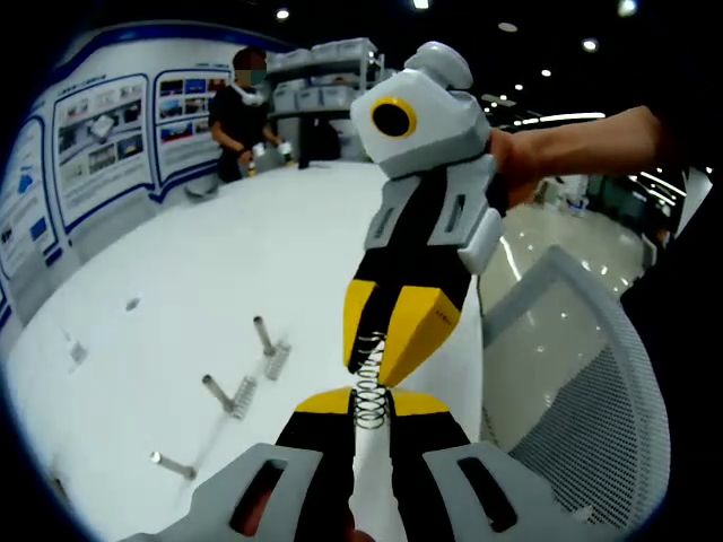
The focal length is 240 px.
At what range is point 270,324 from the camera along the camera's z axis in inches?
12.06

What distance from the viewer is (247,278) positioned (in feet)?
1.283

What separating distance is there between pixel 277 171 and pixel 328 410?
151.2 centimetres

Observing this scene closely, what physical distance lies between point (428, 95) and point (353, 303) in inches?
4.59

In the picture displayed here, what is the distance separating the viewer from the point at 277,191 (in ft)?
2.888

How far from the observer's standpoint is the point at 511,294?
298mm

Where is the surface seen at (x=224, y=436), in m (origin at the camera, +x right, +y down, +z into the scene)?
(-0.141, 0.160, 0.170)

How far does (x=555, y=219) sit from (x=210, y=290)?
17.849 ft

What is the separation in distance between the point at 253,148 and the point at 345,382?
1.448 meters

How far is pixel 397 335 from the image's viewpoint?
98mm

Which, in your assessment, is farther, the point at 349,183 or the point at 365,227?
the point at 349,183

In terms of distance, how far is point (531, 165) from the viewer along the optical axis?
14.2 centimetres

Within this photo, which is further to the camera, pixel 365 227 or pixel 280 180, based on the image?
pixel 280 180

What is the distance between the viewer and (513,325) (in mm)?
286

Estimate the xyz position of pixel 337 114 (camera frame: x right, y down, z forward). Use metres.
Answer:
(-0.297, -1.708, 2.104)

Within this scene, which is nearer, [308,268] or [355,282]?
[355,282]

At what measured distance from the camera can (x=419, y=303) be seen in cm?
9.7

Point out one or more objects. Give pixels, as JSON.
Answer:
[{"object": "spring", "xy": [371, 390]}]
